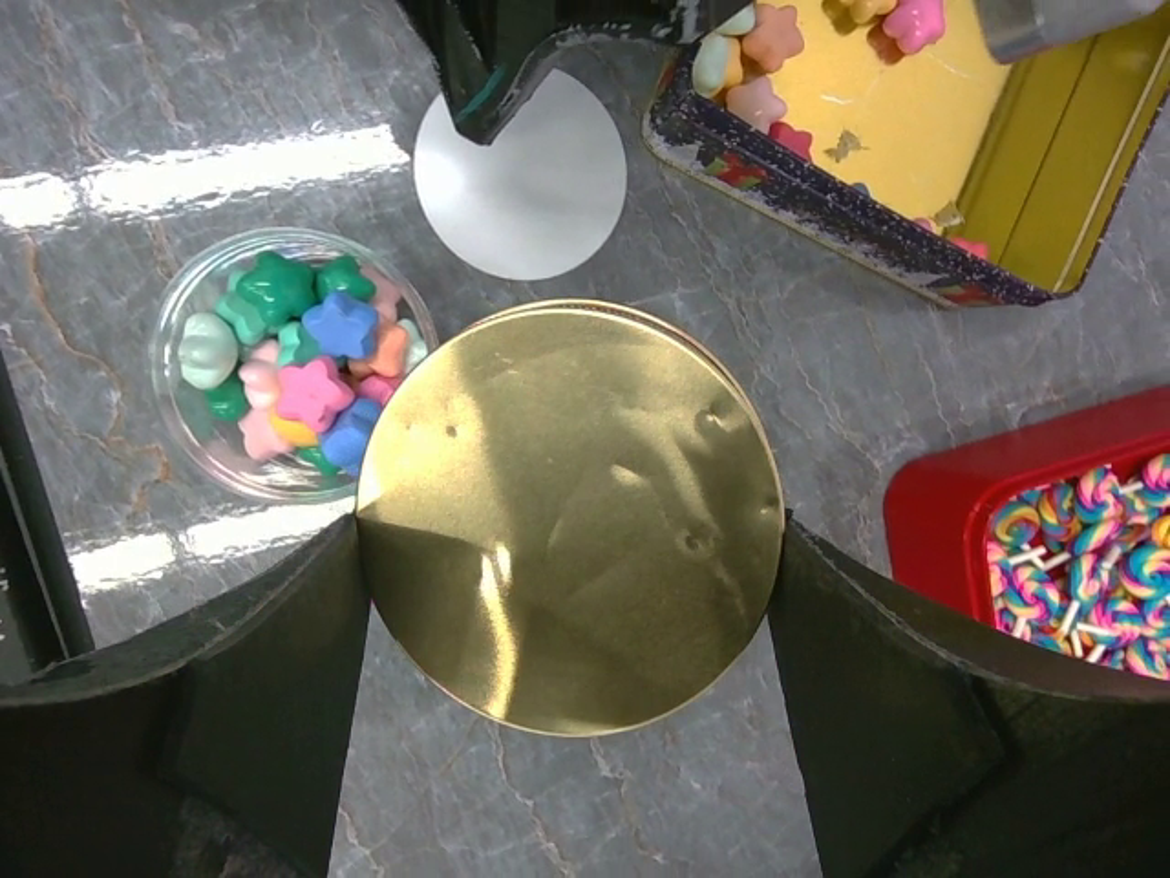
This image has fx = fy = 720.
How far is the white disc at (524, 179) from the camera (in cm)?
27.9
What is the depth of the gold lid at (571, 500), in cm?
13.7
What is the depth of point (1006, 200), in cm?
28.2
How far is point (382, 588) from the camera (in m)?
0.138
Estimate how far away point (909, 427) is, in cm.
31.9
